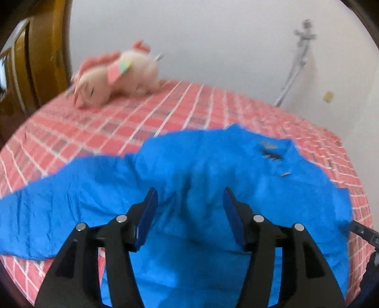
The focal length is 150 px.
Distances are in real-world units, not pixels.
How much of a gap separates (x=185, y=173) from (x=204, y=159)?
4.5 cm

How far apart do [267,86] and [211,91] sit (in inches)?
21.93

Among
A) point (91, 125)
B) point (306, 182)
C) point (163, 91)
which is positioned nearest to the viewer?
point (306, 182)

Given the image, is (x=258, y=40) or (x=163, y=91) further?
(x=258, y=40)

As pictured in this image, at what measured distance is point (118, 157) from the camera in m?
0.214

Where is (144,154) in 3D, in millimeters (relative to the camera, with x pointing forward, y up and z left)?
(223, 2, 72)

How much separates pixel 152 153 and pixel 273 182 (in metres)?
0.219

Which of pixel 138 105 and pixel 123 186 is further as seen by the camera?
pixel 138 105

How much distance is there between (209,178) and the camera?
0.719 feet

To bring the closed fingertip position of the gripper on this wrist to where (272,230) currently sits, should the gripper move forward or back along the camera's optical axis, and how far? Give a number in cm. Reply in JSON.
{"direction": "back", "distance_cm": 6.9}

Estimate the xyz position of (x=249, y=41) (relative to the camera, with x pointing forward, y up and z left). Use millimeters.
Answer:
(627, 692, -361)

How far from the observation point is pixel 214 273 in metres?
0.123

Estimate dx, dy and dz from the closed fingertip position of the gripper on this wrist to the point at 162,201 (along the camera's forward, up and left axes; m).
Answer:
(0.046, -0.024, 0.034)

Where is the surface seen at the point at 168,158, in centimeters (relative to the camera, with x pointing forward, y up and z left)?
(22.3, -0.5, 3.2)

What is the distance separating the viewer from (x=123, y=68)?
0.324 meters

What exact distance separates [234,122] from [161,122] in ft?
0.651

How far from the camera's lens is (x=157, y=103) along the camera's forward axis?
39.7 cm

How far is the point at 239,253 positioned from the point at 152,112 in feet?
1.175

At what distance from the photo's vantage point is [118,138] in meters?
0.277

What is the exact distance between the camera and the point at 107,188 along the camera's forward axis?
0.156 meters

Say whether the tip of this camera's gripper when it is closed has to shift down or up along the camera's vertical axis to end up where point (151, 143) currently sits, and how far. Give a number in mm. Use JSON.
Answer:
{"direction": "up", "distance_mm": 55}

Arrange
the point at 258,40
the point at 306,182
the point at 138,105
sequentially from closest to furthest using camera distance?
1. the point at 306,182
2. the point at 138,105
3. the point at 258,40

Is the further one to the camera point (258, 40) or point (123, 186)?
point (258, 40)

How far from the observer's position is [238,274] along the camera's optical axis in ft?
0.403

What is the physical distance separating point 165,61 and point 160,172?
36.74 inches

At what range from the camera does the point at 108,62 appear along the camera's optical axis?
1.038 ft

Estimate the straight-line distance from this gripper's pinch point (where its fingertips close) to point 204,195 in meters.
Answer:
0.074
